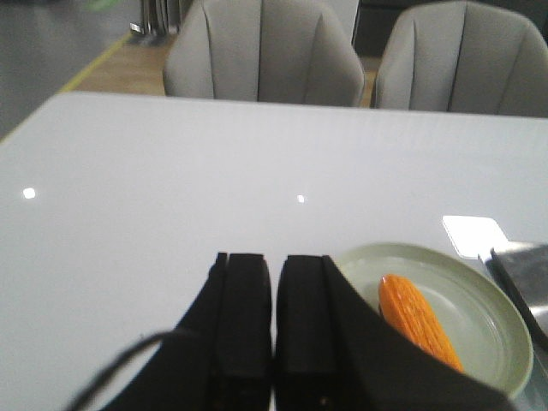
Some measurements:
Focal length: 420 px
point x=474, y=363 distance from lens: 389 mm
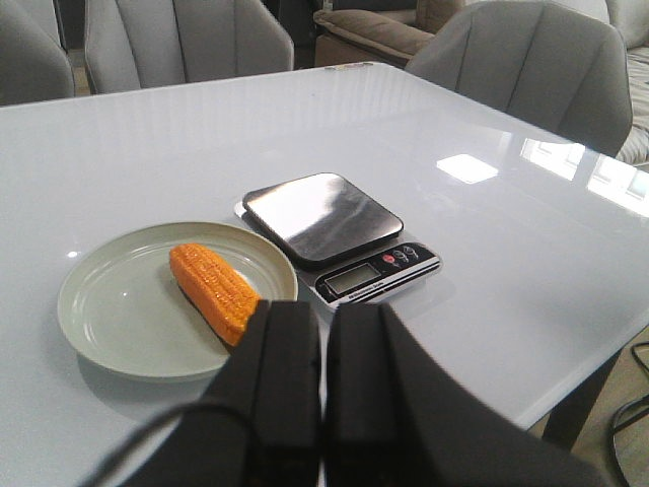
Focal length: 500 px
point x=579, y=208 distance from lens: 681 mm
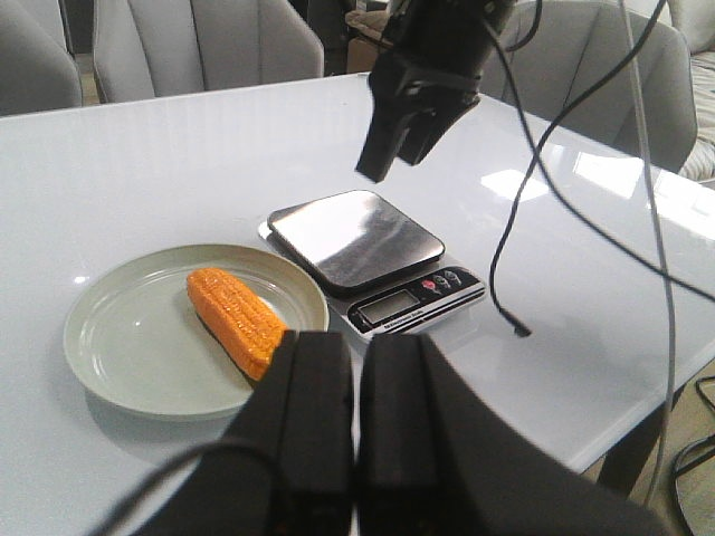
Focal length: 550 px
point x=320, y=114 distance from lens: 906 mm
